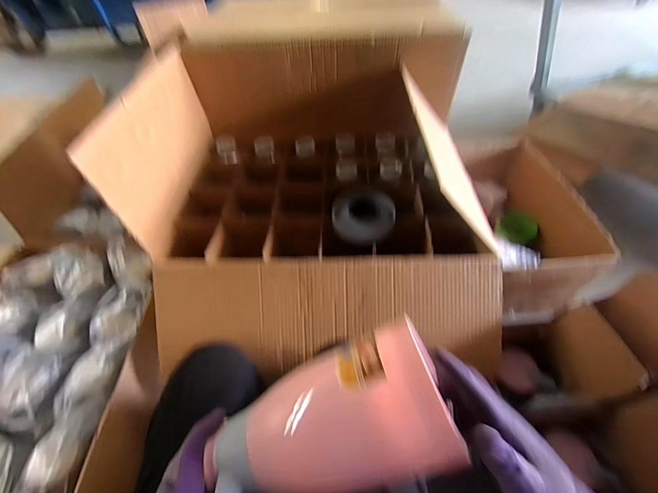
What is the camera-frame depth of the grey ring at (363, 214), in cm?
68.5
